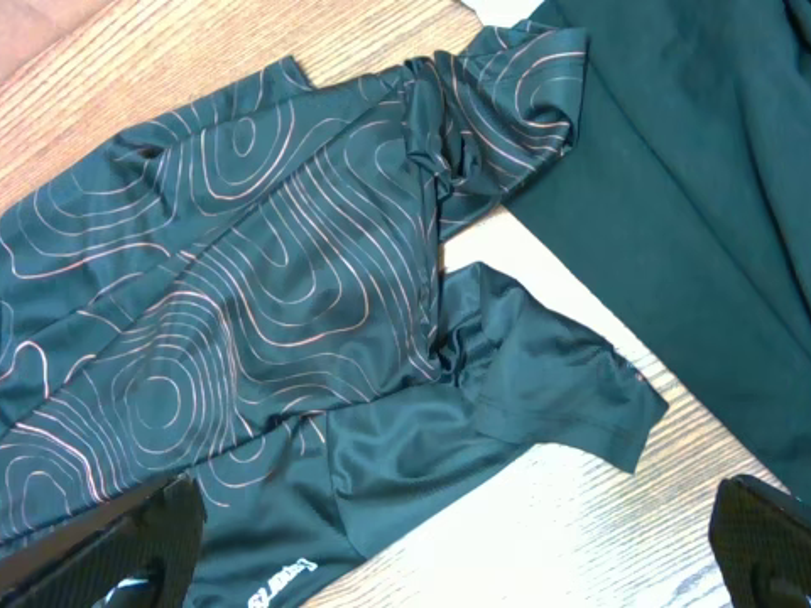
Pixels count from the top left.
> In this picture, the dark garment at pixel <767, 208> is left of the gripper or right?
Right!
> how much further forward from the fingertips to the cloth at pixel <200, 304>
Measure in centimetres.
Close to 26.3 centimetres.
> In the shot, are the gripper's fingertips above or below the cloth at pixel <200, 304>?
In the shot, the gripper's fingertips are below the cloth at pixel <200, 304>.
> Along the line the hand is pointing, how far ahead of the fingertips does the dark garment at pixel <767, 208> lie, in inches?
8.3 inches forward.
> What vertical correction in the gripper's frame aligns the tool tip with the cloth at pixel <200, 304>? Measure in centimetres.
Move the gripper 8.5 centimetres down.
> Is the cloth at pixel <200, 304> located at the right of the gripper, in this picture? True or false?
False.
